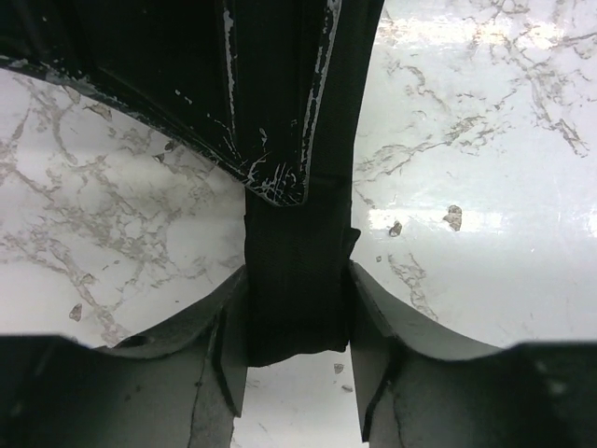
1. I want to know how far the spot at pixel (546, 217) is from the camera.
about 152 mm
2. I want to know how far the spot at pixel (130, 315) is from the camera.
about 167 mm
3. I want to know how far the spot at pixel (280, 254) is from the camera.
about 140 mm
4. I want to know how far the spot at pixel (368, 305) is from the camera.
about 97 mm
5. I want to know how far the spot at pixel (369, 194) is from the camera.
about 151 mm
